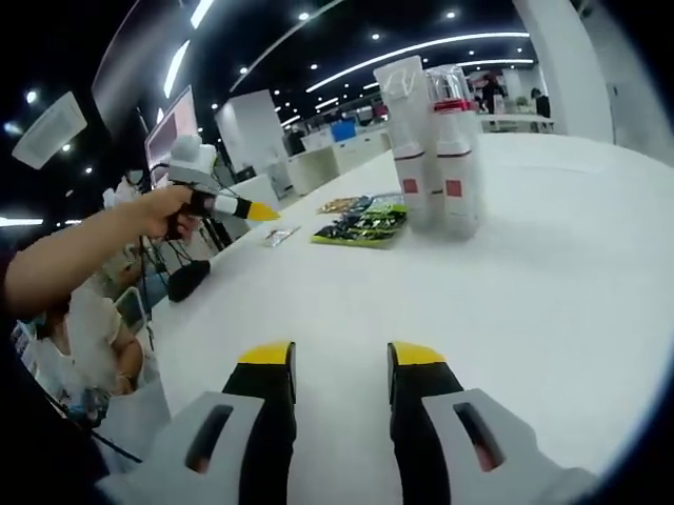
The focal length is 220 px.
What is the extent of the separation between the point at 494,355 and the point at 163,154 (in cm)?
82.4

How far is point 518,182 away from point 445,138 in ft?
0.737

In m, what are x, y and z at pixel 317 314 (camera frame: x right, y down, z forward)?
(-0.020, 0.056, 0.180)

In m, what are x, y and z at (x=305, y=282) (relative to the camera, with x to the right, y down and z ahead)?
(-0.036, 0.036, 0.226)

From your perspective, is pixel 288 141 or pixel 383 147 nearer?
pixel 383 147

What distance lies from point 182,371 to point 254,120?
15.915 feet

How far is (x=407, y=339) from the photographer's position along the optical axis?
0.433 ft

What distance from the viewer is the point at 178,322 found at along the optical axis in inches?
8.98

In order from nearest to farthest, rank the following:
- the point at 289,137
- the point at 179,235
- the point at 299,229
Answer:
the point at 179,235 < the point at 299,229 < the point at 289,137

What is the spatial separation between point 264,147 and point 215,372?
4.669 m

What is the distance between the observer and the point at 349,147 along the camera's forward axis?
262.4 cm

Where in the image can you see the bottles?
[432,147]

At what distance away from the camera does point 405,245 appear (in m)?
0.225

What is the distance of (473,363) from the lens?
0.322 feet

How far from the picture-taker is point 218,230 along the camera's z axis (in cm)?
68.8

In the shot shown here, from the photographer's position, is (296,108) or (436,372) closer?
(436,372)

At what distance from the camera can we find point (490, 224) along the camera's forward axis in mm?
203

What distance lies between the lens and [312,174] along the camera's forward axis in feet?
11.350
